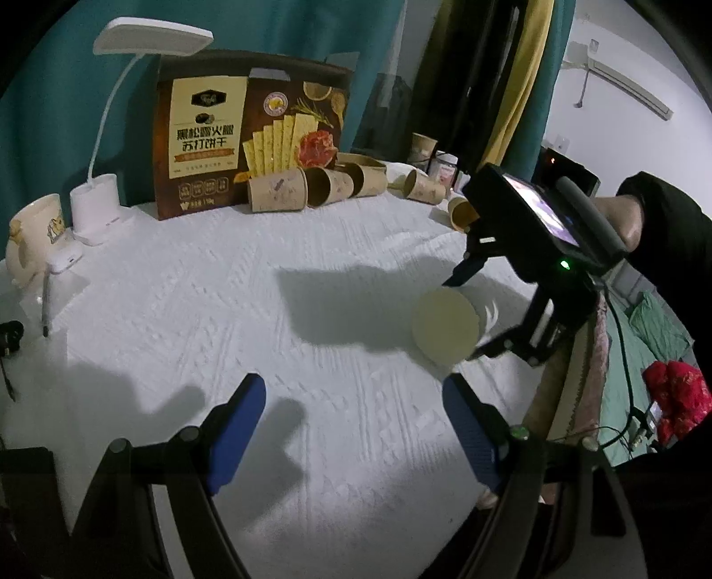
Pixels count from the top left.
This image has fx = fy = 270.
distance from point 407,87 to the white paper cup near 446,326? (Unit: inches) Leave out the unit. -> 55.5
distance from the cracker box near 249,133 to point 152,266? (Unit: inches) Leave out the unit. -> 9.6
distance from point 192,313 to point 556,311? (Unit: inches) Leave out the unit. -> 12.0
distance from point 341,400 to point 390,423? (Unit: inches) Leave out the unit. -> 1.6
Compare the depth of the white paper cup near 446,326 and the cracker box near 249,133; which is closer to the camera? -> white paper cup
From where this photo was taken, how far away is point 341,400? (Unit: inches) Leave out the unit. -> 7.9
